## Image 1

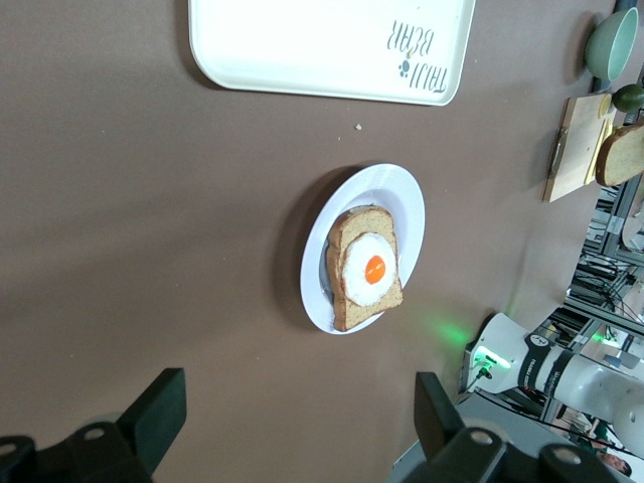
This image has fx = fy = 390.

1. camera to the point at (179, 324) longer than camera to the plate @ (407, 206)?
No.
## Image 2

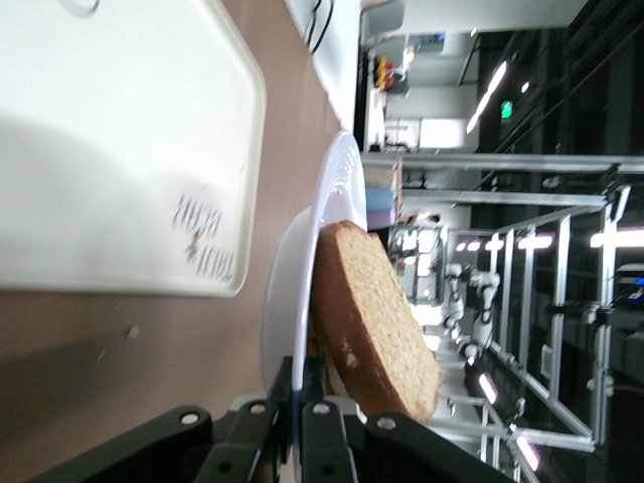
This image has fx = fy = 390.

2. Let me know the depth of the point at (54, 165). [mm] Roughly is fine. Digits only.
212
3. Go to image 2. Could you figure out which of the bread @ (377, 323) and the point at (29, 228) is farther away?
point at (29, 228)
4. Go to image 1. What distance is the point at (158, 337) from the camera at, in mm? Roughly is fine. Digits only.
358
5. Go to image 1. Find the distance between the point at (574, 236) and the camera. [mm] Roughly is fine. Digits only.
1252
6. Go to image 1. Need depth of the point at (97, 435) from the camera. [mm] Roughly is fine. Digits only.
103
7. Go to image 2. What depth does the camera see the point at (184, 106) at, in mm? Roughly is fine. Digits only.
332
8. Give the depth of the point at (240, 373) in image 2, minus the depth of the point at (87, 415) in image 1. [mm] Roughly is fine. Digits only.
160
